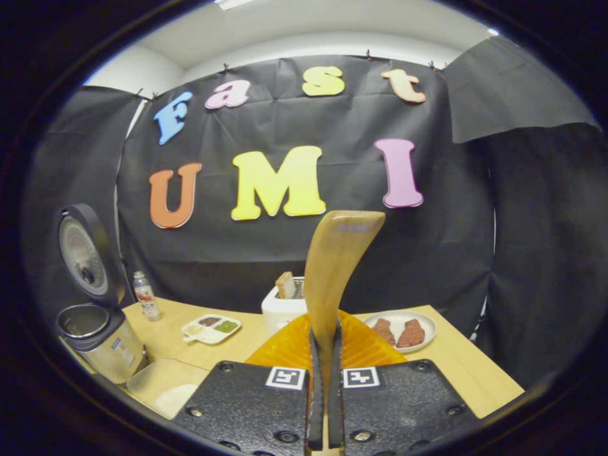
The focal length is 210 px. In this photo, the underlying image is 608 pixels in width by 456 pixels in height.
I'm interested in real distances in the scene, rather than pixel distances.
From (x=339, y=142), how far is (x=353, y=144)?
0.055 metres

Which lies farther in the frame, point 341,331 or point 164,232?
point 164,232

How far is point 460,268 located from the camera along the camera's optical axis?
62.9 cm

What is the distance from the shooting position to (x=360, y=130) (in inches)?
27.75

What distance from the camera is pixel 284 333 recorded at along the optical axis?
105 millimetres

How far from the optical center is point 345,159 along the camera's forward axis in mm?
707

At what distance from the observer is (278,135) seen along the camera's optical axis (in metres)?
0.750

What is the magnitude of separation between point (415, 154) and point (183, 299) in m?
1.167

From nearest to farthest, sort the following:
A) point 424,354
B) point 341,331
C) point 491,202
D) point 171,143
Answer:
point 341,331 < point 424,354 < point 491,202 < point 171,143

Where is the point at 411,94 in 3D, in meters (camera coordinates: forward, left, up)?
(0.674, -0.493, 0.742)

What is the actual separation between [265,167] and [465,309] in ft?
3.656

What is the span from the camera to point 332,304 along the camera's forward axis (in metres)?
0.098

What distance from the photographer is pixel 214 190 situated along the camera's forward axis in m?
0.733

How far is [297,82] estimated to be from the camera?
0.750m

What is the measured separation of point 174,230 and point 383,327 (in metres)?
0.841

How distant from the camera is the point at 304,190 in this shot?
0.721 metres

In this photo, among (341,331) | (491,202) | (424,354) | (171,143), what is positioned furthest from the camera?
(171,143)

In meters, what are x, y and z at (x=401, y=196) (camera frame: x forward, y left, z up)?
(0.657, -0.344, 0.130)

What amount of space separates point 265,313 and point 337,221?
358 mm

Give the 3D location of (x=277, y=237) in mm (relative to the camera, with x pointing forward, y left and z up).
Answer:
(719, 94, -39)

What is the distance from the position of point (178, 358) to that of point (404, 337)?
55.8 cm

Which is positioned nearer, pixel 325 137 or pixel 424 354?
pixel 424 354

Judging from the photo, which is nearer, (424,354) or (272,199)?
(424,354)
